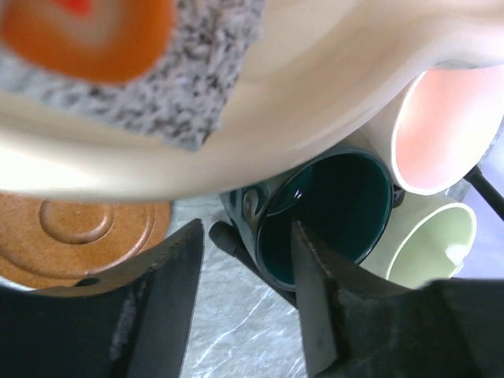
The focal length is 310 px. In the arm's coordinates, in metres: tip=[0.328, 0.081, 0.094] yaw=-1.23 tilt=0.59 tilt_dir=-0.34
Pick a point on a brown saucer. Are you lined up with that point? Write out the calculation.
Brown saucer: pixel (55, 243)
Going straight down, the gripper lands at: (207, 169)
Error right in the picture ≈ -0.100 m
Error up in the picture ≈ -0.030 m
Picture right, in the arm's axes = (cos(yaw), sin(yaw)) = (cos(-1.23), sin(-1.23)) = (0.334, -0.942)
Picture up, in the arm's axes = (-sin(yaw), cos(yaw)) = (0.942, 0.334)
Move = error right × picture right + error up × picture up = -0.100 × (0.334, -0.942) + (-0.030) × (0.942, 0.334) = (-0.062, 0.084) m
Target = tip + move = (0.328, 0.081) + (-0.062, 0.084) = (0.266, 0.165) m
Length of the move = √((-0.062)² + 0.084²) = 0.104 m
Lined up (within 0.02 m)? 0.104 ≥ 0.02, so no
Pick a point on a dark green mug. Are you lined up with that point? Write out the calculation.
Dark green mug: pixel (339, 193)
Going straight down, the gripper lands at: (207, 169)
Error right in the picture ≈ 0.083 m
Error up in the picture ≈ -0.015 m
Picture right, in the arm's axes = (cos(yaw), sin(yaw)) = (cos(-1.23), sin(-1.23)) = (0.334, -0.942)
Picture up, in the arm's axes = (-sin(yaw), cos(yaw)) = (0.942, 0.334)
Move = error right × picture right + error up × picture up = 0.083 × (0.334, -0.942) + (-0.015) × (0.942, 0.334) = (0.014, -0.083) m
Target = tip + move = (0.328, 0.081) + (0.014, -0.083) = (0.342, -0.002) m
Length of the move = √(0.014² + (-0.083)²) = 0.084 m
Lined up (within 0.02 m)? 0.084 ≥ 0.02, so no
